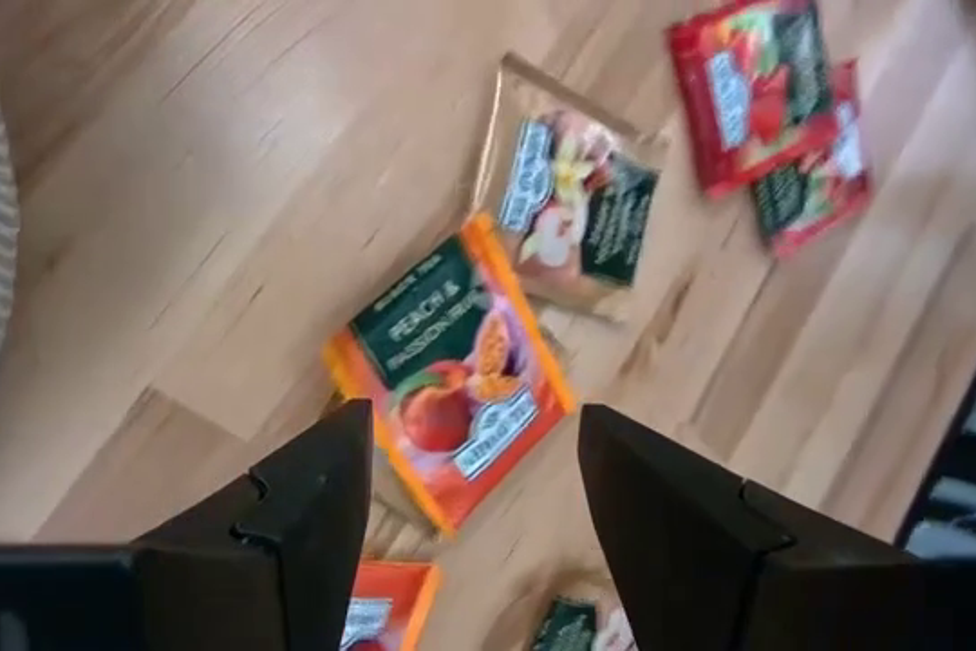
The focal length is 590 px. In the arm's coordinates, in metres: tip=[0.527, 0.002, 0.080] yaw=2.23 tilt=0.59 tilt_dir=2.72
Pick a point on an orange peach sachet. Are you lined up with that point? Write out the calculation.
Orange peach sachet: at (450, 369)
Going straight down, the gripper lands at: (360, 383)
Offset right in the image ≈ 0.026 m
Offset up in the image ≈ 0.003 m
Image right, in the arm's axes = (cos(yaw), sin(yaw)) = (cos(2.23), sin(2.23)) = (-0.612, 0.790)
Image up, in the arm's axes = (-sin(yaw), cos(yaw)) = (-0.790, -0.612)
Move = offset right × image right + offset up × image up = 0.026 × (-0.612, 0.790) + 0.003 × (-0.790, -0.612) = (-0.018, 0.019) m
Goal = tip + move = (0.527, 0.002) + (-0.018, 0.019) = (0.509, 0.021) m
Length of the move = √((-0.018)² + 0.019²) = 0.026 m
Lined up (within 0.02 m)? 0.026 ≥ 0.02, so no
